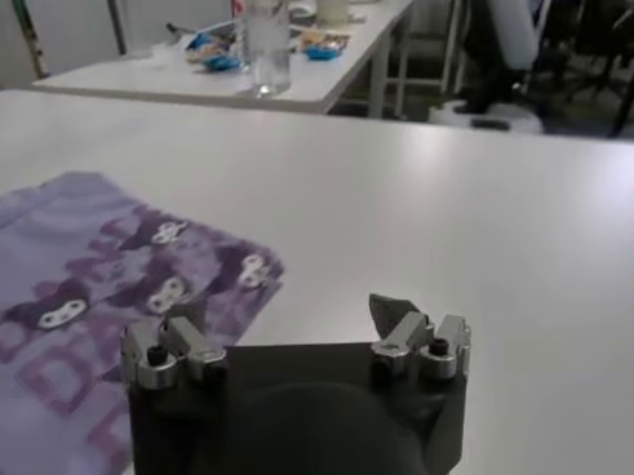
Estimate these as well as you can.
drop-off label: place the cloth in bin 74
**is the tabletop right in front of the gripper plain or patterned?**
plain

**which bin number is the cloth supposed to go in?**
it should go in bin 74.

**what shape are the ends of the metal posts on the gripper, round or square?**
round

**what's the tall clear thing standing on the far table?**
it looks like a clear bottle or glass.

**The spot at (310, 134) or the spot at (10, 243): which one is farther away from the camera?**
The spot at (310, 134), it's more distant.

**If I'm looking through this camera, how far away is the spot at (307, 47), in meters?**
That's 1.026 m.

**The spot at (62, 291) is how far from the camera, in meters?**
Estimated at 0.302 m.

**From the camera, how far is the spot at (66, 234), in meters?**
Looks like 0.363 m.

